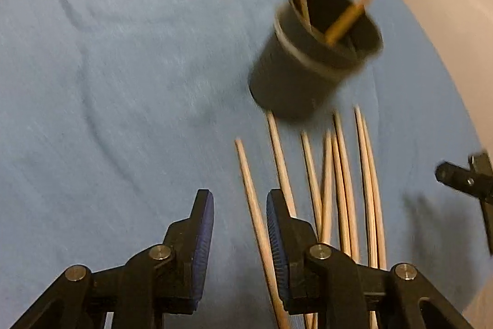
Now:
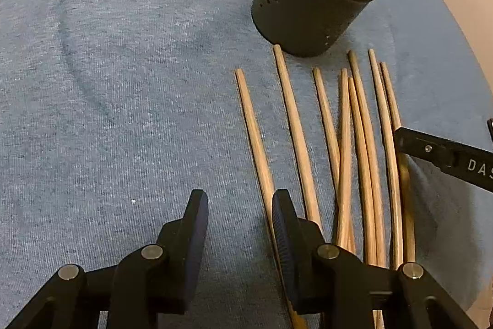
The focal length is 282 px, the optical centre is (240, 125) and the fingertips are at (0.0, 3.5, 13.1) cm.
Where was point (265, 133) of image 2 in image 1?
[260, 194]
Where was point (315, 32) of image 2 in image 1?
[303, 101]
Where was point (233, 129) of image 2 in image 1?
[235, 194]
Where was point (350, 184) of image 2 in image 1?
[331, 233]
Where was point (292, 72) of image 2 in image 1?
[283, 136]
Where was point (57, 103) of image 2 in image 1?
[87, 171]
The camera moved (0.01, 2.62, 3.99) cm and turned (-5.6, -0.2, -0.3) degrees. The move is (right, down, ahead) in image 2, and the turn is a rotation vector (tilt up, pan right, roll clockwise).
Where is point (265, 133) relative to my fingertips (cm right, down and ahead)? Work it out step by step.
Same point in image 1: (260, 194)
Lens distortion: small
Corrected for the turn = (260, 194) rotated by (5.6, 0.2, 0.3) degrees = (260, 165)
Parallax in y = 165 − 133 = 32 px
Pixels from centre = 165 − 125 = 40 px
Depth = (focal length × move down − pixels from centre × move ahead) ÷ parallax = (282 × 2.62 − 40 × 3.99) ÷ 32 = (738.84 − 159.6) ÷ 32 = 579.24 ÷ 32 = 18.1 cm
Right of the camera = (x − centre x) × depth ÷ focal length = (265 − 240) × 18.1 ÷ 282 = 1.6 cm
Down from the camera = (y − centre y) × depth ÷ focal length = (133 − 125) × 18.1 ÷ 282 = 0.5 cm
Offset = (right, down, depth) − fingertips = (1.6, 0.5, 18.1) − (0.0, 3.5, 13.1) = (1.6, -3.0, 5.0) cm
Would closing now pinch that exact spot? no
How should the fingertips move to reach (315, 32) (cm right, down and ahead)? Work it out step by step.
Same point in image 1: (303, 101)
Lens distortion: too large to triangulate
Depth ≈ 18.5 cm
Right of the camera ≈ 5.2 cm
Down from the camera ≈ -6.5 cm
Offset = (right, down, depth) − fingertips = (5.2, -6.5, 18.5) − (0.0, 3.5, 13.1) = (5.2, -10.0, 5.4) cm
Would closing now pinch that exact spot? no
